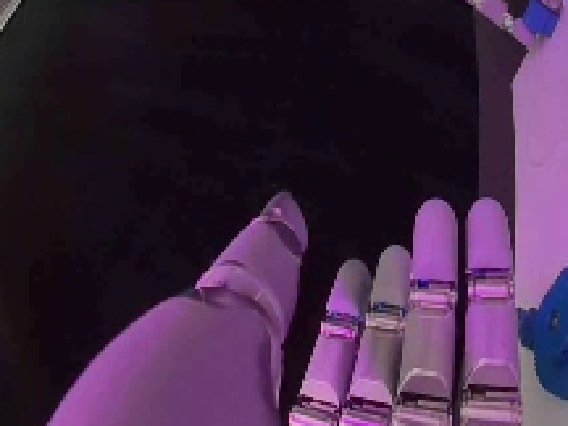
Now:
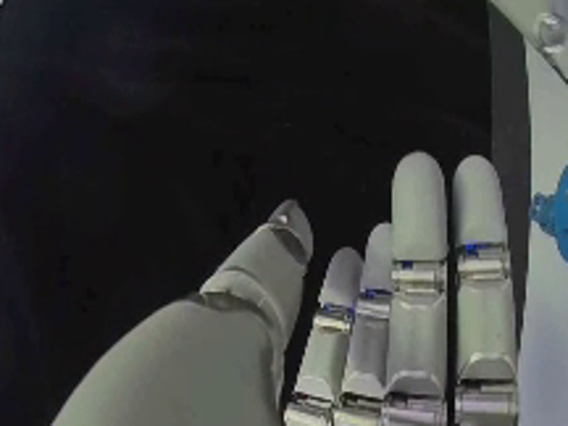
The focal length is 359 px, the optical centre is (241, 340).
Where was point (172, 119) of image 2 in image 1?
[160, 171]
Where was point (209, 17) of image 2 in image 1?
[202, 68]
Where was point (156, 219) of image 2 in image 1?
[138, 273]
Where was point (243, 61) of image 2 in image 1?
[233, 117]
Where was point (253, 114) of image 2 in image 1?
[241, 173]
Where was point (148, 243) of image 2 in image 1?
[129, 297]
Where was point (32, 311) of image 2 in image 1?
[12, 352]
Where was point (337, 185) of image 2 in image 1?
[321, 253]
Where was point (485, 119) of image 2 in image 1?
[474, 189]
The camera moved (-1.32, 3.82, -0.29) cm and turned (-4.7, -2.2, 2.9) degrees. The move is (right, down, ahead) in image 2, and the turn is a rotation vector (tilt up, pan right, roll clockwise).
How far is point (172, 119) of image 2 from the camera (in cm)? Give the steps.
Same point in image 1: (160, 171)
Lens distortion: too large to triangulate
Depth ≈ 66.3 cm
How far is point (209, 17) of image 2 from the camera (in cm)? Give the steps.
Same point in image 1: (202, 68)
Lens distortion: too large to triangulate
Depth ≈ 67.6 cm
